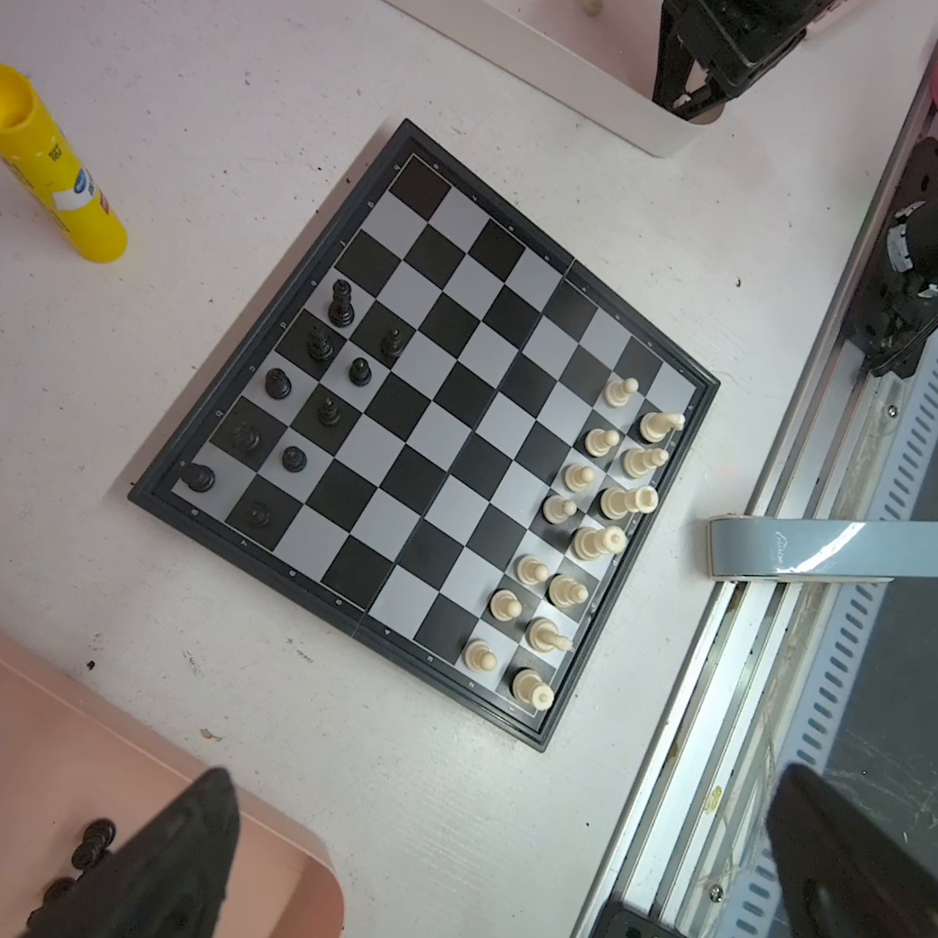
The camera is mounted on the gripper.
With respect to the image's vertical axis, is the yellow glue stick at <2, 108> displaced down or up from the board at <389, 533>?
up
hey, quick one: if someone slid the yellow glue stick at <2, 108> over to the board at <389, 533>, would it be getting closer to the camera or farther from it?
farther
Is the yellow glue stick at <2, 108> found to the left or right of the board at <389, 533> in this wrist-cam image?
left
